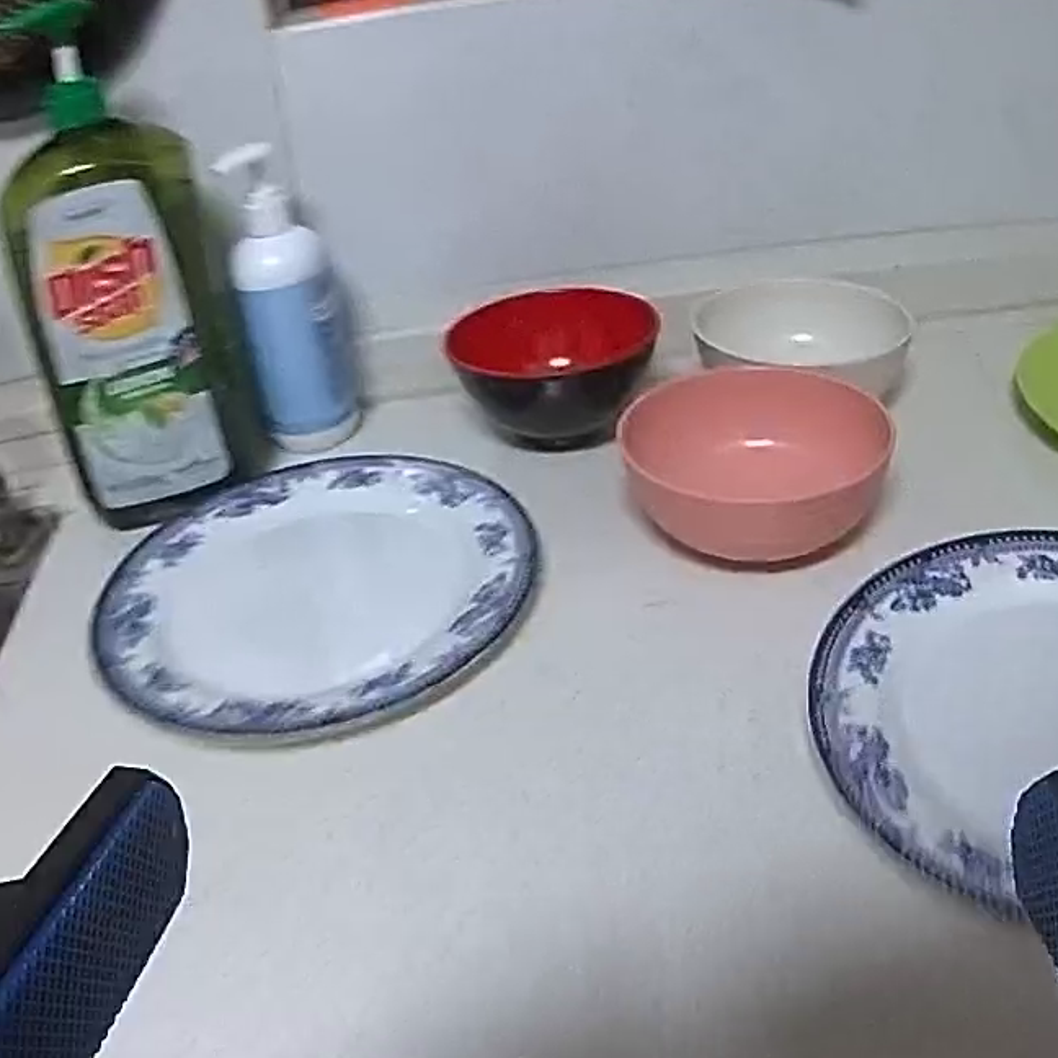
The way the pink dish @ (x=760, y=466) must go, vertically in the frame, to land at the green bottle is up.
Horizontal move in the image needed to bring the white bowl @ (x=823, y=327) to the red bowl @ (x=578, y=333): left.
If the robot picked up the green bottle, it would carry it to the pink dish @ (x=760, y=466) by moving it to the right in the frame.
